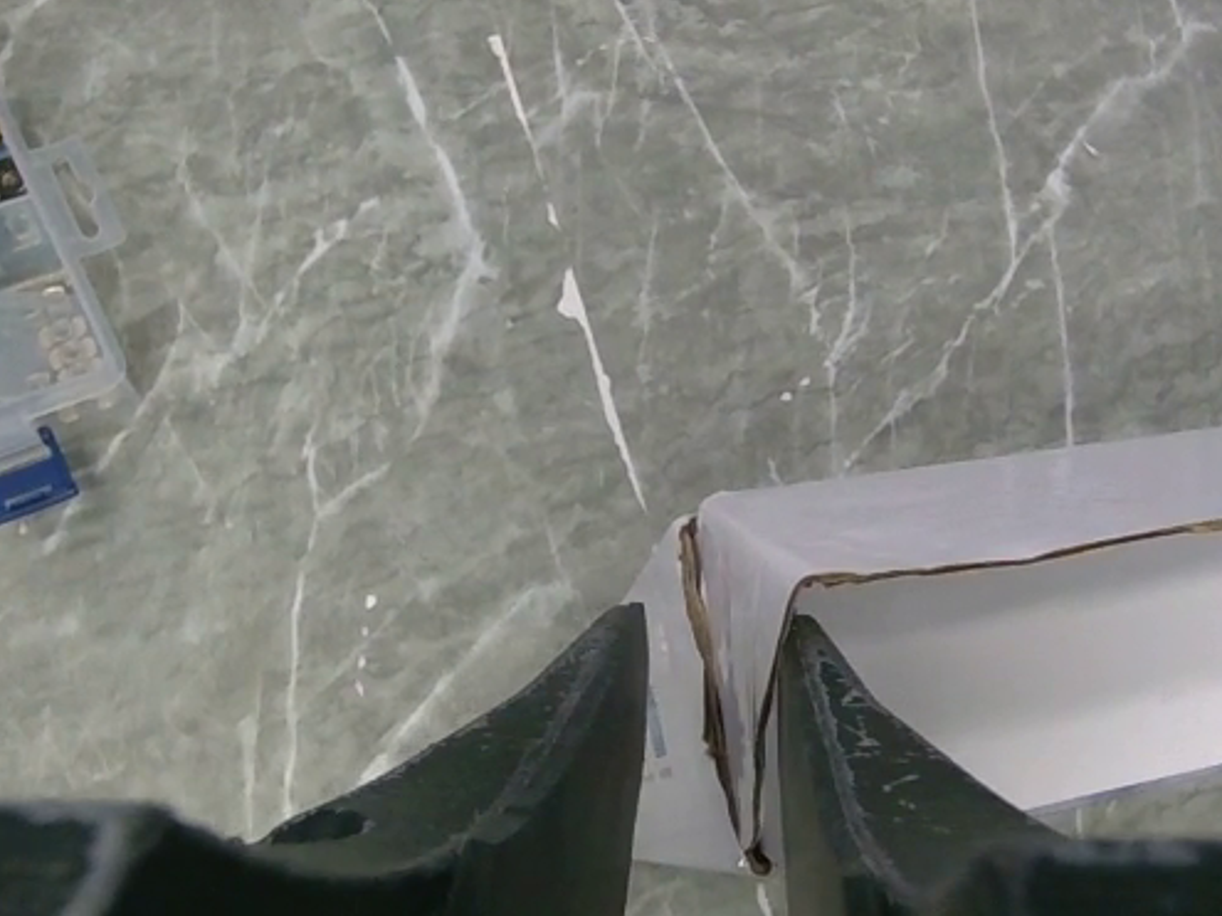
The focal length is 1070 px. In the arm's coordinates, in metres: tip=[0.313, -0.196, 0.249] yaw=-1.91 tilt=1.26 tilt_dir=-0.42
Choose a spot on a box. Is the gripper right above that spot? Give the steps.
Box: pixel (1161, 606)
Where the gripper would land: (555, 791)
Offset right in the picture: about 0.088 m
Offset up in the picture: about 0.016 m
Picture right, in the arm's axes = (cos(yaw), sin(yaw)) = (cos(-1.91), sin(-1.91)) = (-0.333, -0.943)
Picture up, in the arm's axes = (-sin(yaw), cos(yaw)) = (0.943, -0.333)
Move = offset right * picture right + offset up * picture up = 0.088 * (-0.333, -0.943) + 0.016 * (0.943, -0.333) = (-0.014, -0.088) m
Target = tip + move = (0.313, -0.196) + (-0.014, -0.088) = (0.299, -0.284) m
Length of the move = sqrt((-0.014)^2 + (-0.088)^2) = 0.089 m
Lined up (within 0.02 m)? 0.089 >= 0.02, so no
